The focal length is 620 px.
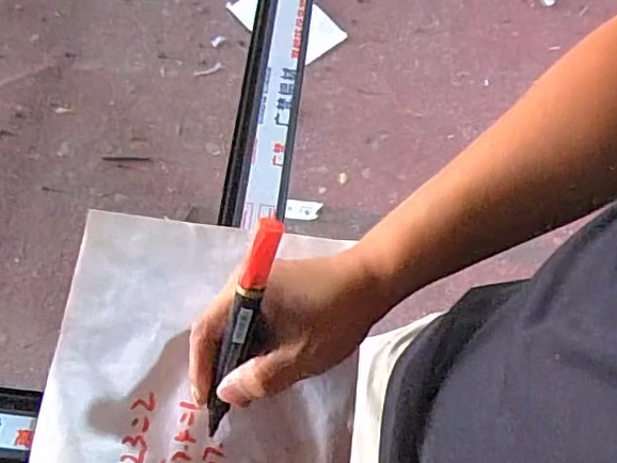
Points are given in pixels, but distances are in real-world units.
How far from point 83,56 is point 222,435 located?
4.864 feet

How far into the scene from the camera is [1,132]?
1519mm

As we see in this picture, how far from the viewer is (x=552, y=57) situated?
5.740ft

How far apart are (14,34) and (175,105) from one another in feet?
1.622

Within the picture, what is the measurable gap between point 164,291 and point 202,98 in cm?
126.0

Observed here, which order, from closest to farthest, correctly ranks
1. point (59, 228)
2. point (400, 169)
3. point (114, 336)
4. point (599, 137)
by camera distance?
point (599, 137) → point (114, 336) → point (59, 228) → point (400, 169)

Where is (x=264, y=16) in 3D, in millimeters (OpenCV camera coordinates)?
(-41, -200, 573)

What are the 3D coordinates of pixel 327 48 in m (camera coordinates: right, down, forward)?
(0.052, -0.512, 1.721)

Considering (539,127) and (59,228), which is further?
(59,228)

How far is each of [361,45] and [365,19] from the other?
0.090 m

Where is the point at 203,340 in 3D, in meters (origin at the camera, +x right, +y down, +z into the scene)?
(-0.063, 0.066, 0.370)

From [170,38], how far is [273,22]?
3.986 ft

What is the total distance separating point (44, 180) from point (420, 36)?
1082 millimetres

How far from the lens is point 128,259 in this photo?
0.445m

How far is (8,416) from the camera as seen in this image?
40.7cm

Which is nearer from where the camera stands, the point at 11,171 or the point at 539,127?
the point at 539,127

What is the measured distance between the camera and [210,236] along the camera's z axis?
45.5 cm

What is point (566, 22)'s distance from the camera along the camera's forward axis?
1.805 meters

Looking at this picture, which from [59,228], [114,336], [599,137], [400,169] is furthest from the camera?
[400,169]

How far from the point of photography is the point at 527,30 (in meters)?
1.785

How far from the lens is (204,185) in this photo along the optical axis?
1529mm

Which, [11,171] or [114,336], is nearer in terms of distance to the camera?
[114,336]

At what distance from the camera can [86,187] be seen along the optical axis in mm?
1485
